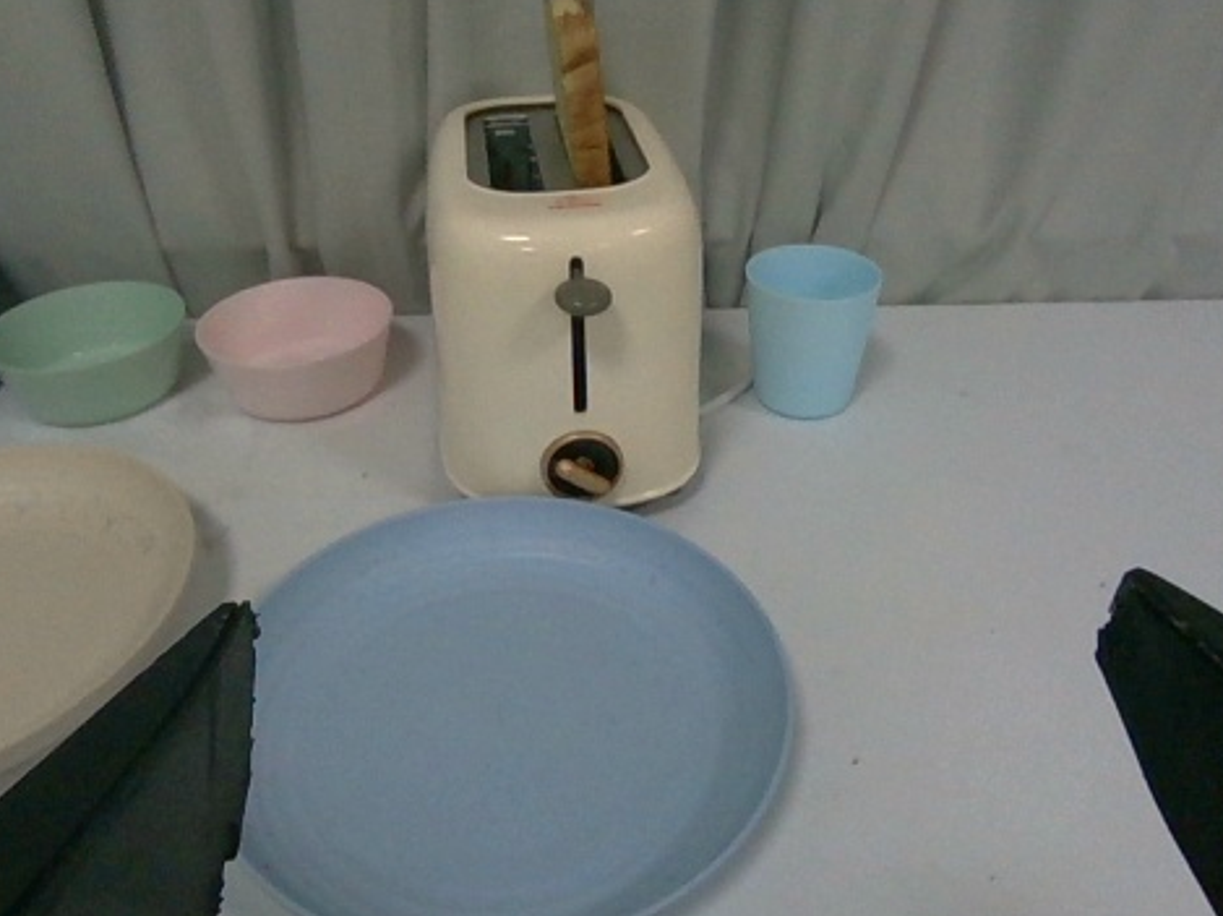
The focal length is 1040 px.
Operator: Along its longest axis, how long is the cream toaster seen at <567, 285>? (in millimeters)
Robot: 180 mm.
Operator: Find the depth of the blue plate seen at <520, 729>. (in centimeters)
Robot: 40.8 cm.
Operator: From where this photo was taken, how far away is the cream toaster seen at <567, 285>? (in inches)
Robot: 17.6 in.
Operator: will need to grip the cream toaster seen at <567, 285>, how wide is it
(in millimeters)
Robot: 123 mm.
